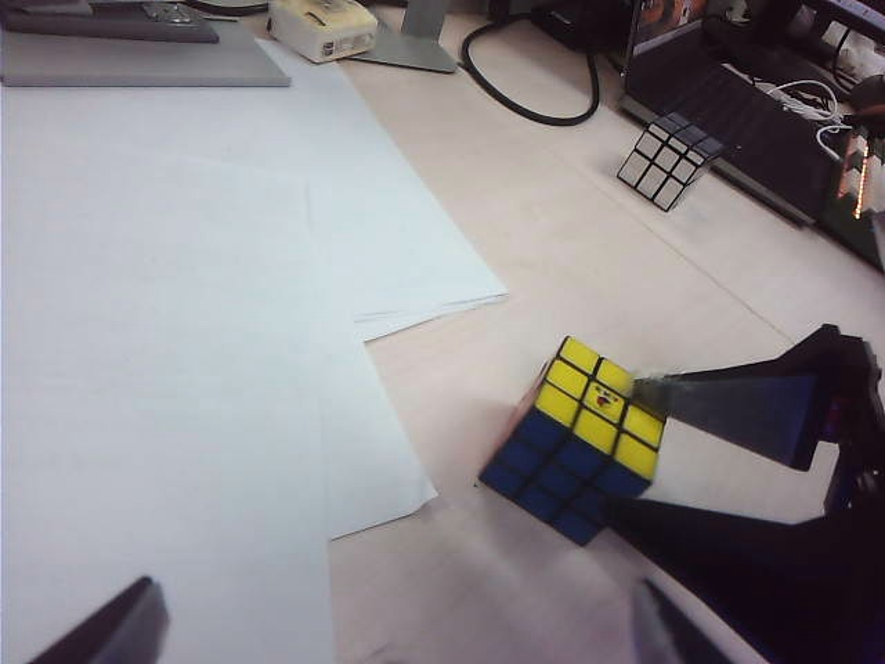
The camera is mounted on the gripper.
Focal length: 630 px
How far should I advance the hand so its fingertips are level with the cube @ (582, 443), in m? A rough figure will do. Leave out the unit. 0.13
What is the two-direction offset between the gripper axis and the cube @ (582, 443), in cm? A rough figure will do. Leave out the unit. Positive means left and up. (-6, -8)
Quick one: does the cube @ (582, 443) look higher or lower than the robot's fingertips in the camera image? higher
